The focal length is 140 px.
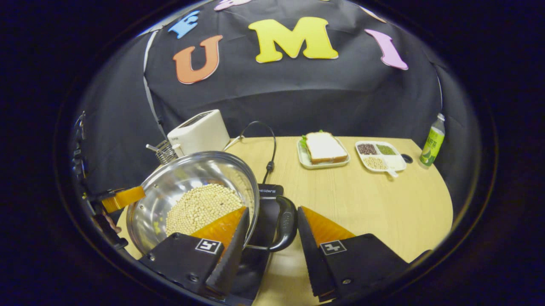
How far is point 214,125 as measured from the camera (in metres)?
0.442

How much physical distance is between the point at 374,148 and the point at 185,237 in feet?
1.656

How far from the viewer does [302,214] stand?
0.120 metres

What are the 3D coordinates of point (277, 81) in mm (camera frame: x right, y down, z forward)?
(19, -361, 502)

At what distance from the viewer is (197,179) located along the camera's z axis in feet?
0.802

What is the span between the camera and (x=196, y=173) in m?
0.244

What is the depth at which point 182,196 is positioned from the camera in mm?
225

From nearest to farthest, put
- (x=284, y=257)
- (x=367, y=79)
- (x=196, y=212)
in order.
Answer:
(x=284, y=257) < (x=196, y=212) < (x=367, y=79)

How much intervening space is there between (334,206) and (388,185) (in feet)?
0.557

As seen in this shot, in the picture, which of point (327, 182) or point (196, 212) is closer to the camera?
point (196, 212)

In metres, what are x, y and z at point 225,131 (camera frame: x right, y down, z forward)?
(-0.193, -0.116, 0.527)

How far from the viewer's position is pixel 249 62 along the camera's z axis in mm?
460

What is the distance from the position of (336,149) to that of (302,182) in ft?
0.482

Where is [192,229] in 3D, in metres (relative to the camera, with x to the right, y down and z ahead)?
(-0.132, 0.137, 0.164)

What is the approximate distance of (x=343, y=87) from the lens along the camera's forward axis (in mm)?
455

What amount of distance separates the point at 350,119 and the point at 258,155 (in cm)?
45.1

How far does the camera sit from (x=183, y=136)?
0.321 metres

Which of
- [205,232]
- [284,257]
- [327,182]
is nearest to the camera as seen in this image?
[205,232]

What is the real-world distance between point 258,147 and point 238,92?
32.0 centimetres

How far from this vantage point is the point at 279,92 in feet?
1.744

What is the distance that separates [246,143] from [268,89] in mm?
285

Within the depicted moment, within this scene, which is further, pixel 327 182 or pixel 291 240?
pixel 327 182
